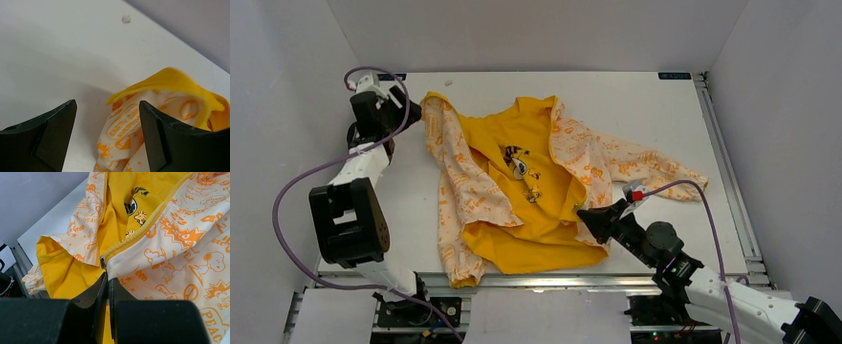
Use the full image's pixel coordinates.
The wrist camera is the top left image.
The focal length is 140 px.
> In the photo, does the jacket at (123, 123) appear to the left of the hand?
Nope.
